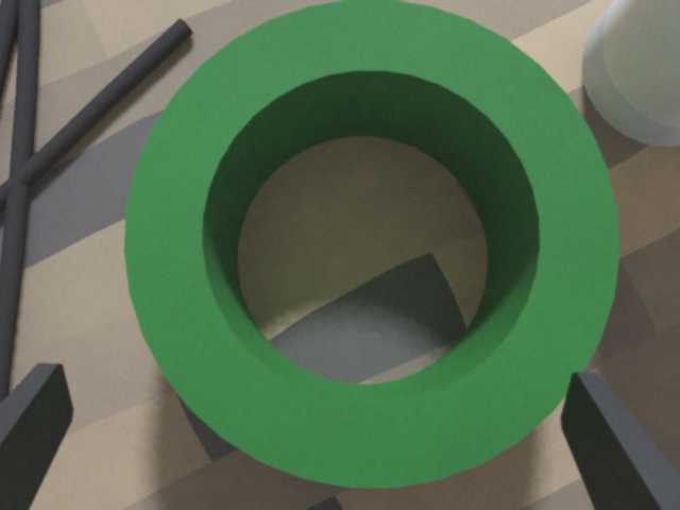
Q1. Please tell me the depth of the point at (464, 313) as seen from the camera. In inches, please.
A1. Around 7.1 inches

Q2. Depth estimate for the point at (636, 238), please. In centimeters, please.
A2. Around 18.4 centimeters

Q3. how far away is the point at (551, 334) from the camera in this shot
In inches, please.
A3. Around 5.2 inches

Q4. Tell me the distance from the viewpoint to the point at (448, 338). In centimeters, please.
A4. Around 18.0 centimeters

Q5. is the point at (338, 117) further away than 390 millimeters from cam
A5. No

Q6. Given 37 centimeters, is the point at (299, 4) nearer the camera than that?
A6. Yes

